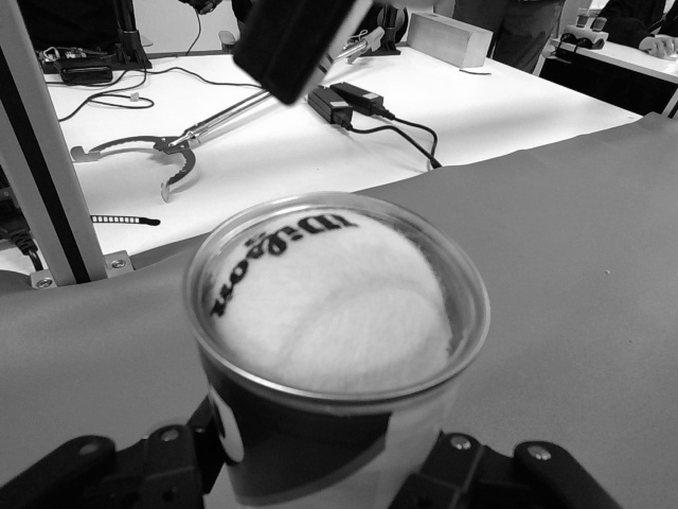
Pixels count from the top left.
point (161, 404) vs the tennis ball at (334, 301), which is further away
I'd go with point (161, 404).
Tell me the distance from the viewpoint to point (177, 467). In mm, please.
The camera is 94 mm from point (177, 467).
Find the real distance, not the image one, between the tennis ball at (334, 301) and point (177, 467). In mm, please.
Roughly 53 mm in a straight line.
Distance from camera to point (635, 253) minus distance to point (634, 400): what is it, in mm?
Point (635, 253) is farther by 167 mm.
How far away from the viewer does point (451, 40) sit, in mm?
1137 mm, roughly.
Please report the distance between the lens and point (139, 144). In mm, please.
Its depth is about 597 mm.
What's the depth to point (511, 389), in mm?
333 mm.
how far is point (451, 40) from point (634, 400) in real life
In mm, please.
Around 1081 mm.
